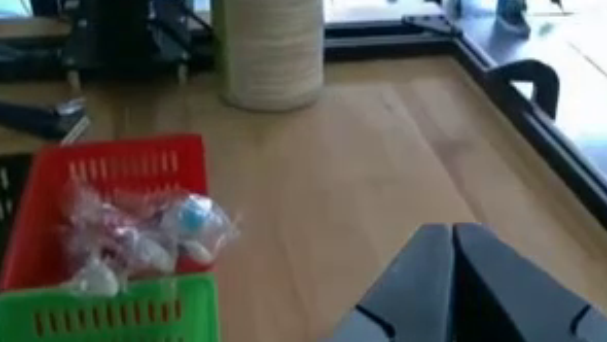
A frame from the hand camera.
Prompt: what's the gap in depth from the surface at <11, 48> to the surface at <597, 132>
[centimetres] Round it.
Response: 154 centimetres

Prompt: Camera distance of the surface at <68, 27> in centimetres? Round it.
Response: 82 centimetres

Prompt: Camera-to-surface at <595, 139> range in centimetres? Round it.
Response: 224 centimetres

